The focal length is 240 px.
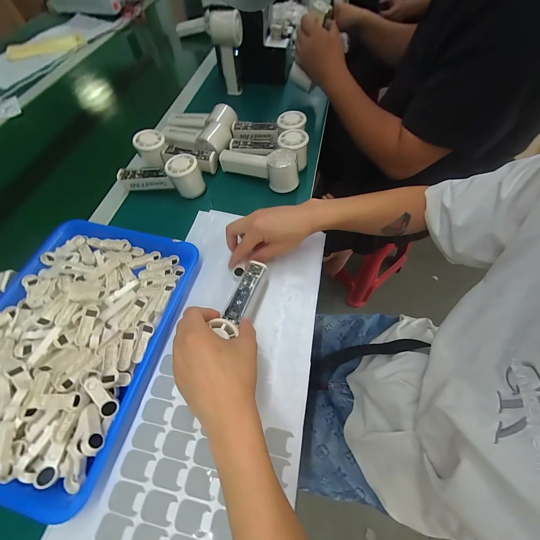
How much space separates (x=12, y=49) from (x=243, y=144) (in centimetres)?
95.3

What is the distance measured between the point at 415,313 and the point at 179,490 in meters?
1.289

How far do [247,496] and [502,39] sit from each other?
1.936 ft

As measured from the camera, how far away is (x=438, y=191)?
0.360 m

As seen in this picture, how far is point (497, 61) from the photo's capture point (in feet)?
1.115

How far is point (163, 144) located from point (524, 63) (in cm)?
57.2

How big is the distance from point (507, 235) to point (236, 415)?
0.342 metres

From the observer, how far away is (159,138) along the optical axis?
466mm

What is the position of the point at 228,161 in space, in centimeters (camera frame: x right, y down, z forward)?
(-7.8, -20.6, 46.4)

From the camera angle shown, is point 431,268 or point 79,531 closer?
point 79,531

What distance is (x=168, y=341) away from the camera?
32.8cm

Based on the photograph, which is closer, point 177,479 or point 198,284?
point 177,479

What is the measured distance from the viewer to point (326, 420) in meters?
0.436

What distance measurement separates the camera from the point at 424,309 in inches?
48.41

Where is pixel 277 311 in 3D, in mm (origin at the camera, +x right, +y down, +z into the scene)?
(11, 60, 352)

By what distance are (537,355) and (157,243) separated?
0.477 m

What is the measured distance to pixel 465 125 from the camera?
409 mm

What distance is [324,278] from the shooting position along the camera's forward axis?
1.052 m

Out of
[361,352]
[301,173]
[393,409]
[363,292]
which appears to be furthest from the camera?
[363,292]

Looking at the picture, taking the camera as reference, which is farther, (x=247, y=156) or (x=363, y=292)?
(x=363, y=292)

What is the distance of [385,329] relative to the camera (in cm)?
49.7

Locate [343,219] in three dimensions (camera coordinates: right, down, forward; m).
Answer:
(0.107, -0.073, 0.357)

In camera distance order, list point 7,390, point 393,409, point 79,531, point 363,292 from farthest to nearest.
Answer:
point 363,292, point 393,409, point 7,390, point 79,531
